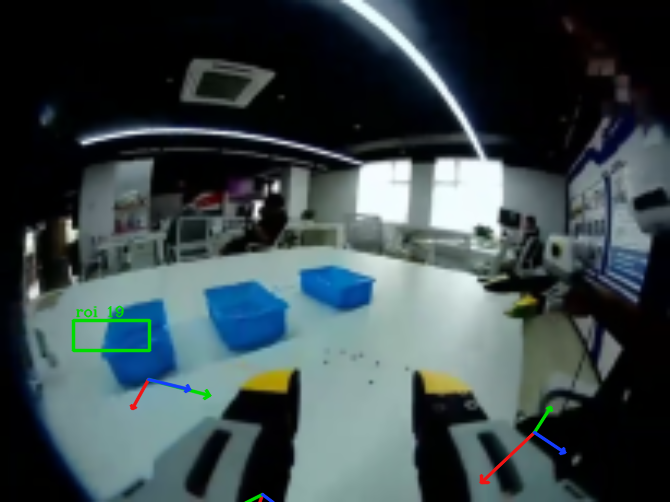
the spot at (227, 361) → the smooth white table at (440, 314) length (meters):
0.43
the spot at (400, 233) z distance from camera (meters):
5.01
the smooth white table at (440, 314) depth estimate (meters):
0.46
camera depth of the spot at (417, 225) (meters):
4.83
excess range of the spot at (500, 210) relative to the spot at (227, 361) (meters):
3.24
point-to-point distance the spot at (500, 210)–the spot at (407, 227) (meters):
2.17
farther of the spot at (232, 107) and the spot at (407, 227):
spot at (407, 227)
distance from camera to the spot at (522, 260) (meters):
1.79
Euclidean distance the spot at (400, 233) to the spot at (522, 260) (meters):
3.36
